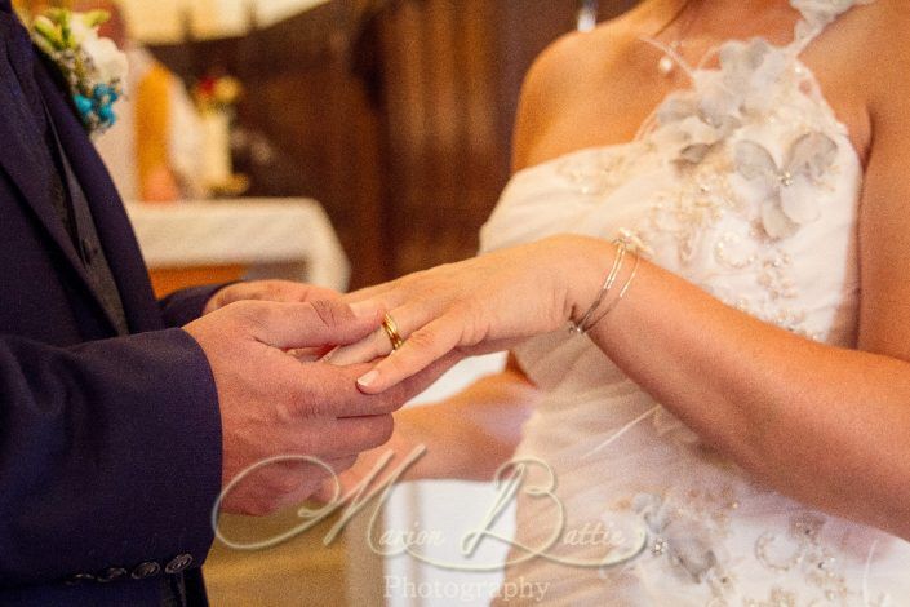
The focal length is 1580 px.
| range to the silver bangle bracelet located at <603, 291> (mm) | 899 |
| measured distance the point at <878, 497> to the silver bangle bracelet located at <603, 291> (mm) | 190 |
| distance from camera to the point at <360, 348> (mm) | 843 |
